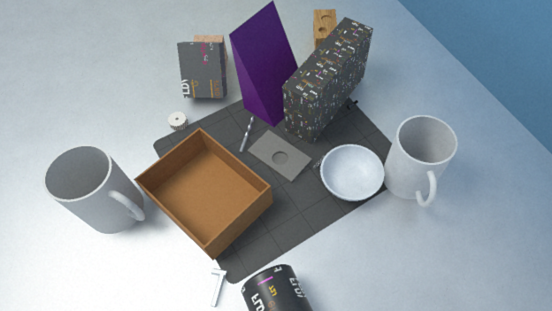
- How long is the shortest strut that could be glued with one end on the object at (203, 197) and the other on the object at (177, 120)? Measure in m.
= 0.060
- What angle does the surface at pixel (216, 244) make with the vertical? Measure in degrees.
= 0
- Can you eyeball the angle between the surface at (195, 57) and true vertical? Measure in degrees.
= 38
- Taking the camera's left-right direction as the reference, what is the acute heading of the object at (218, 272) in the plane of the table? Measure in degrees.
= 78
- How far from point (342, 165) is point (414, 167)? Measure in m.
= 0.136
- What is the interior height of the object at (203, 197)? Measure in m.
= 0.053
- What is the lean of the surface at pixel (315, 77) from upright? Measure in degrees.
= 90
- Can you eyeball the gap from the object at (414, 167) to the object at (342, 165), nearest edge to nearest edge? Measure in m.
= 0.005
